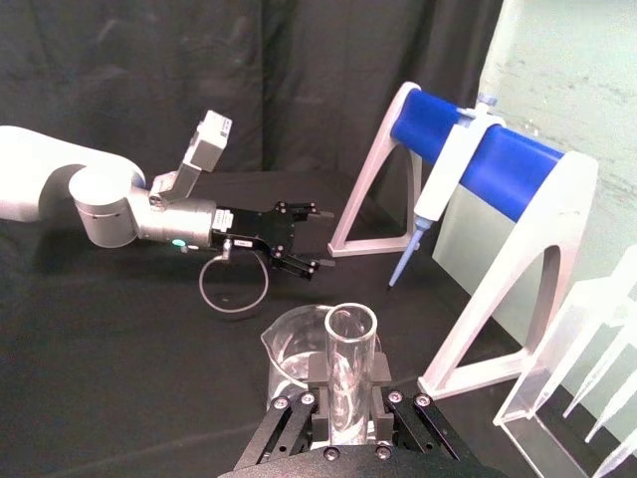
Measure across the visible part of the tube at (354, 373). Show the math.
Actual span ≈ 1.6 cm
Edge pixels: (327, 373), (371, 373)
Span in pixels = 371 - 327 = 44 px
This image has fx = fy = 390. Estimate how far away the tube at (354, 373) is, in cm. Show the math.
Distance = focal length * actual span / span in pixels = 390 * 1.6 / 44 = 14.2 cm
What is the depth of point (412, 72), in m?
0.86
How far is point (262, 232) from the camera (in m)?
0.47
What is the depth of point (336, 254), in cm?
63.8
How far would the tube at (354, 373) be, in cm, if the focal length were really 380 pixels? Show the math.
Distance = focal length * actual span / span in pixels = 380 * 1.6 / 44 = 13.8 cm
